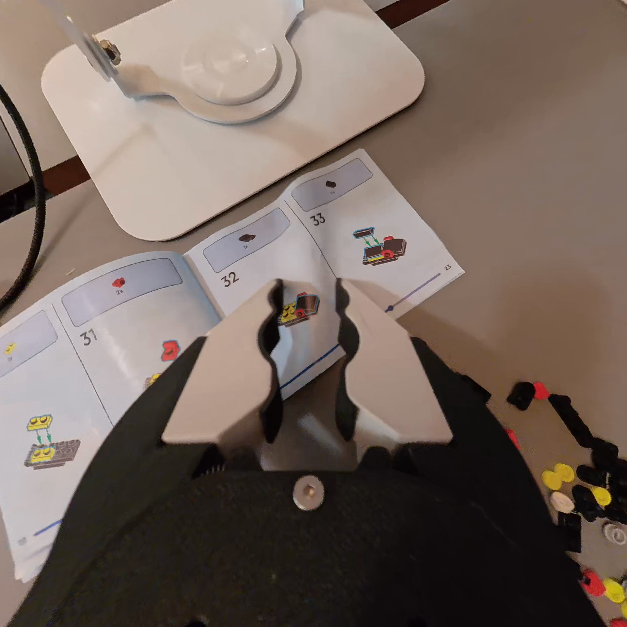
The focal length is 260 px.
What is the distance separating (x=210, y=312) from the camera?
0.466 ft

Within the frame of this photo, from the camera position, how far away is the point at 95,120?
0.561 feet

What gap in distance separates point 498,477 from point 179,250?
17.2 centimetres

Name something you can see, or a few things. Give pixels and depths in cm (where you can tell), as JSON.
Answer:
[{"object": "open instruction booklet", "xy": [136, 325], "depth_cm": 13.0}, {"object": "black cable", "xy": [40, 190]}]

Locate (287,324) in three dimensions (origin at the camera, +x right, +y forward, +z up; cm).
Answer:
(-1.4, 14.2, -0.6)

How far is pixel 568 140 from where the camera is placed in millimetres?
173

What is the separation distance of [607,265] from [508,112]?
117 mm

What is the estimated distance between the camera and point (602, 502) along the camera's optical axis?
12.7 centimetres

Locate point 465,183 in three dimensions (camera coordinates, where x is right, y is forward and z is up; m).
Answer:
(0.096, 0.167, 0.082)

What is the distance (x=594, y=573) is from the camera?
0.398 ft

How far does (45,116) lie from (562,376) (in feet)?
1.170

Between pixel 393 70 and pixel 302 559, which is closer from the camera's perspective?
pixel 302 559

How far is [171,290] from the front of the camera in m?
0.136

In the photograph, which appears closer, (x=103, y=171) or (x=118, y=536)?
(x=118, y=536)

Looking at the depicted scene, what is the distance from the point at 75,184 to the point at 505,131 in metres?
0.281

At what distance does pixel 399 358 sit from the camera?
87 millimetres

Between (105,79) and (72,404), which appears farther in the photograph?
(105,79)

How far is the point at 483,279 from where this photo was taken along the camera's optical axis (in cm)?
15.4
